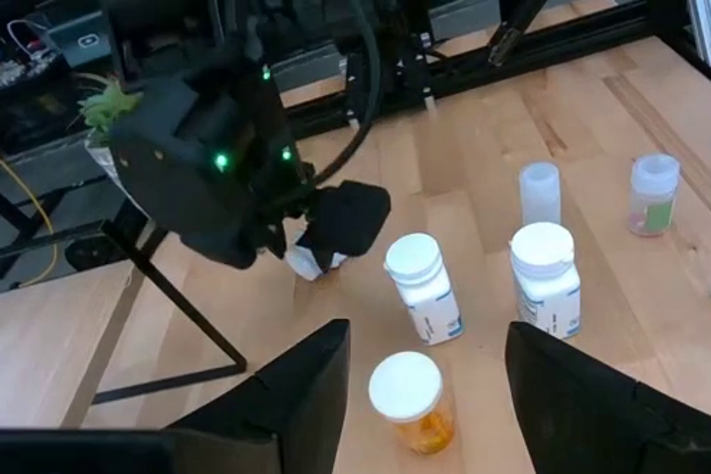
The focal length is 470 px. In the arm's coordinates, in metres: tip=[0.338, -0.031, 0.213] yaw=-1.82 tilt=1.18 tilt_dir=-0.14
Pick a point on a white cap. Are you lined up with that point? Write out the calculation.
White cap: pixel (411, 402)
Where the gripper would land if it went straight down: below the image
Error right in the image ≈ -0.040 m
Error up in the image ≈ 0.080 m
Image right, in the arm's axes = (cos(yaw), sin(yaw)) = (cos(-1.82), sin(-1.82)) = (-0.247, -0.969)
Image up, in the arm's axes = (-sin(yaw), cos(yaw)) = (0.969, -0.247)
Move = error right · image right + error up · image up = -0.040 · (-0.247, -0.969) + 0.080 · (0.969, -0.247) = (0.087, 0.019) m
Goal = tip + move = (0.338, -0.031) + (0.087, 0.019) = (0.425, -0.012) m
Length of the move = √(0.087² + 0.019²) = 0.089 m
Lined up (within 0.02 m)? 0.089 ≥ 0.02, so no
